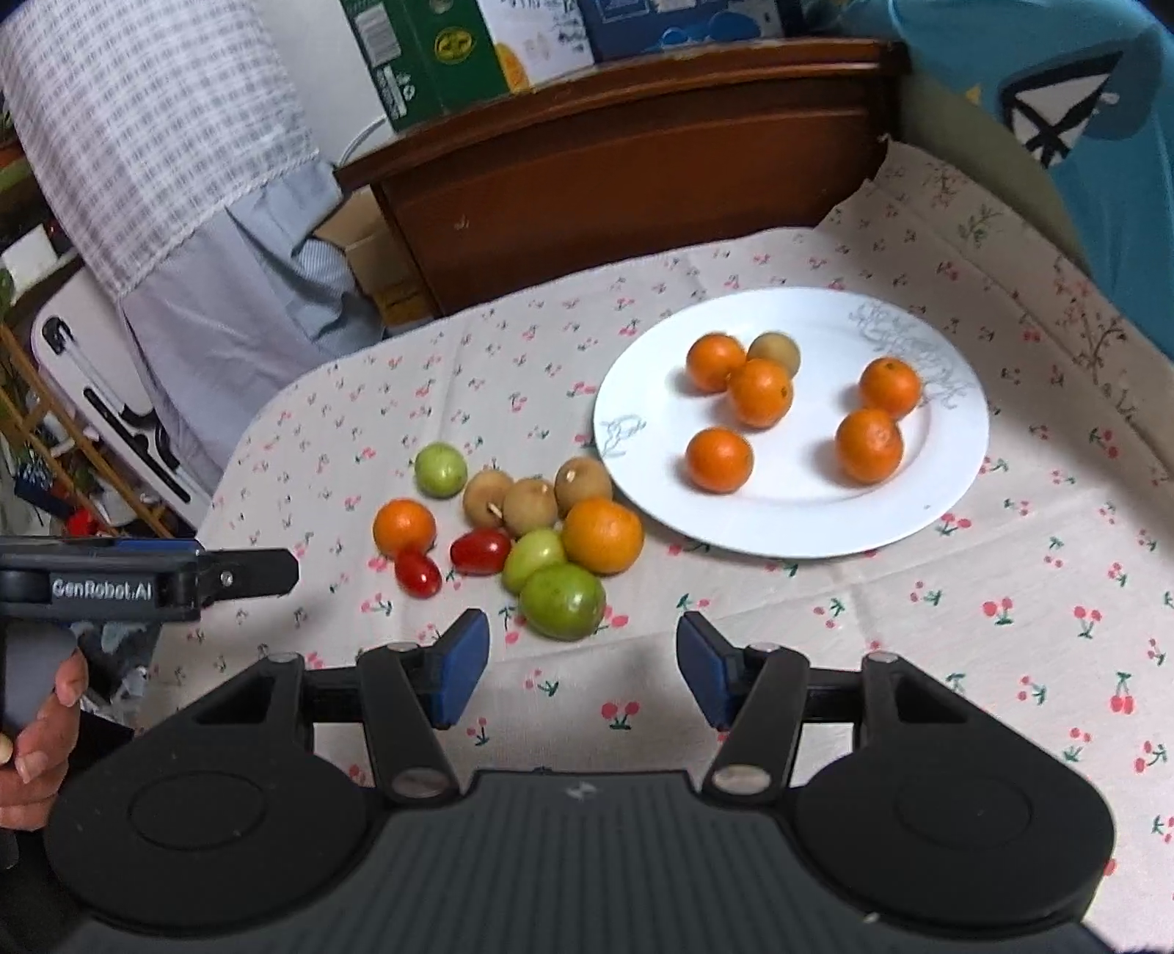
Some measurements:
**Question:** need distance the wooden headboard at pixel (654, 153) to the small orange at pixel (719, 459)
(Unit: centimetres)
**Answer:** 30 centimetres.

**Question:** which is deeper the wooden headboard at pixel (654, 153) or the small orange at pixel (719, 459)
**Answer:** The wooden headboard.

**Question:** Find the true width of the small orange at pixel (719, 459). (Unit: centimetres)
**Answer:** 3 centimetres.

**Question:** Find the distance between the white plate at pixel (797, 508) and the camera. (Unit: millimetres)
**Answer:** 220 millimetres.

